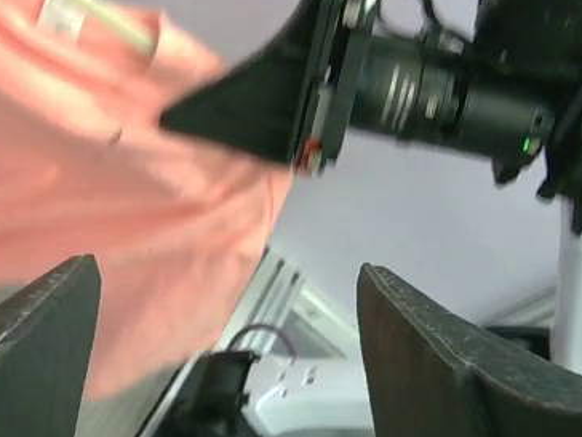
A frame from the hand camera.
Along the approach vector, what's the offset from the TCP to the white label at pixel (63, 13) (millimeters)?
219 millimeters
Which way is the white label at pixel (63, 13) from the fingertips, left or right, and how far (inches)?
Left by 3.7 inches
